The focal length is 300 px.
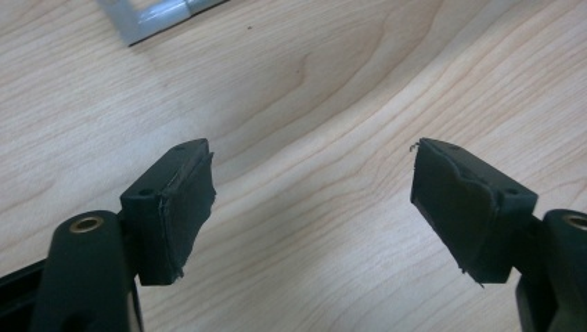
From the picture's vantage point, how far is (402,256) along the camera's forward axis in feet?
0.467

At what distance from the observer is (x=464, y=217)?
0.267 feet

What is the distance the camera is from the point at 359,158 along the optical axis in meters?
0.150

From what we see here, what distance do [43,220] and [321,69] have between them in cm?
14.7

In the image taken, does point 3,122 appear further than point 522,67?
No

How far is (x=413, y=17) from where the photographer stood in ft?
0.557

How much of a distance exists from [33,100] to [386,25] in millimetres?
182

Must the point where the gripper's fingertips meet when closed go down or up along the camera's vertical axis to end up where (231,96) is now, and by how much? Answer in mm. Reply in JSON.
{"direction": "up", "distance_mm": 30}

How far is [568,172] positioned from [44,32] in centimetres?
27.9

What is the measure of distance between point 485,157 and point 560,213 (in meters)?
0.098

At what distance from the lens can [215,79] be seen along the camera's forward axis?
0.495 feet

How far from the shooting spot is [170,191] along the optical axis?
75 mm

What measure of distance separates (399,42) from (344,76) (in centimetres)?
3.9

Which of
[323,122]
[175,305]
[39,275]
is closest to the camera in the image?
[39,275]

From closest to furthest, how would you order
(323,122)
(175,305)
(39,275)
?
(39,275)
(175,305)
(323,122)

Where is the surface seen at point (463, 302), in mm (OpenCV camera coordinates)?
(80, 64, 141)

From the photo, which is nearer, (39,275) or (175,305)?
(39,275)

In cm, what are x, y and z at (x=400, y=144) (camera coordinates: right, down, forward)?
(5.5, -1.1, 15.4)

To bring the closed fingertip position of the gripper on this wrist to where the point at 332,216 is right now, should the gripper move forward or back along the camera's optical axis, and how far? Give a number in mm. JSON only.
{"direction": "forward", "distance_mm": 35}

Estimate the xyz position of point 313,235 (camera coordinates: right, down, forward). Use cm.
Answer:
(0.9, 3.2, 14.0)

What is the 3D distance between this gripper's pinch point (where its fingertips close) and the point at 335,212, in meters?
0.047

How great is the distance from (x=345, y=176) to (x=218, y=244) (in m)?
0.068

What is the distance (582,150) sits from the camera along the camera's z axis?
16.3cm

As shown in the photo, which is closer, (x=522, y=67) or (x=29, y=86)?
(x=29, y=86)

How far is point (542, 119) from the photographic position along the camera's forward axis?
0.165m

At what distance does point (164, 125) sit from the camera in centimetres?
14.4

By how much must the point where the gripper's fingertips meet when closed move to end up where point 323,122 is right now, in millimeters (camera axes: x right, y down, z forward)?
(10, -17, 44)
